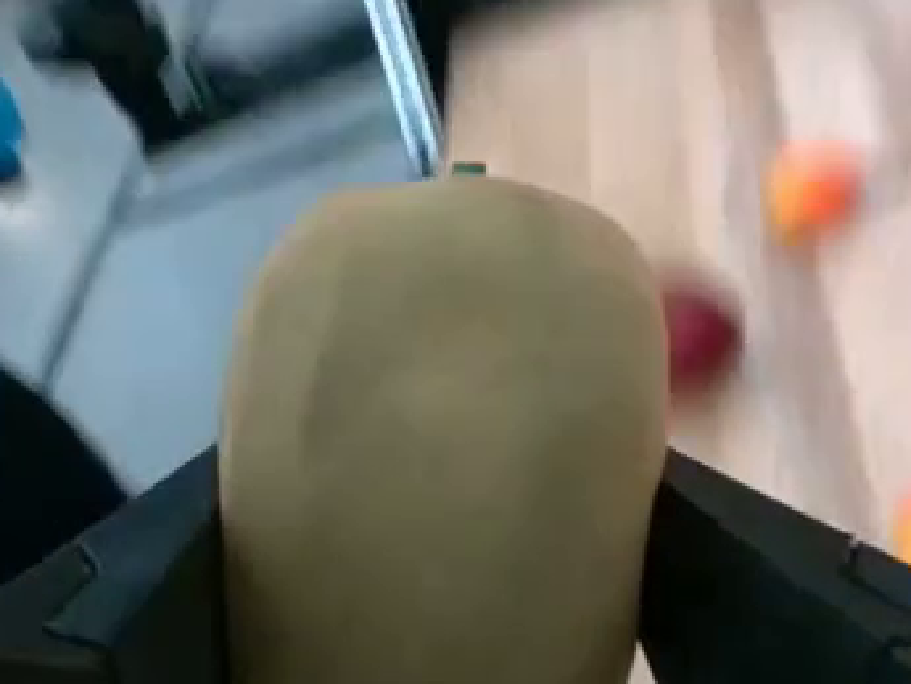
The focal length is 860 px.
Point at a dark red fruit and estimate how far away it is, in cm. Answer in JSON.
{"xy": [703, 334], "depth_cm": 32.0}
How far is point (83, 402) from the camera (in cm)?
214.7
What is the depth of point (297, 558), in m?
0.08
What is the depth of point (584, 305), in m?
0.08
